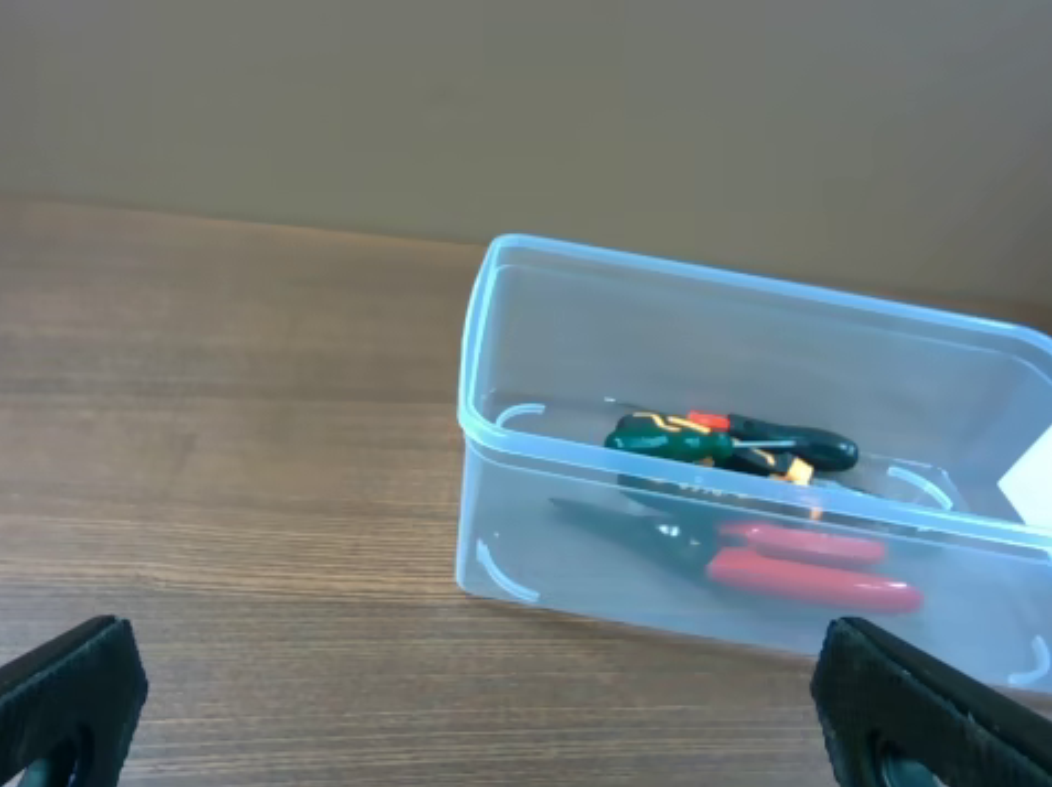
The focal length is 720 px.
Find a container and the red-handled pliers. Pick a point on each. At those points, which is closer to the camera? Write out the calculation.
Container: pixel (1015, 492), depth ≈ 38.4 cm
Red-handled pliers: pixel (775, 561), depth ≈ 27.3 cm
Comparison: 27.3 < 38.4
Closer: red-handled pliers
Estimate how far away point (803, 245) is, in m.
0.65
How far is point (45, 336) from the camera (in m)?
0.41
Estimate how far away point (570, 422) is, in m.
0.42
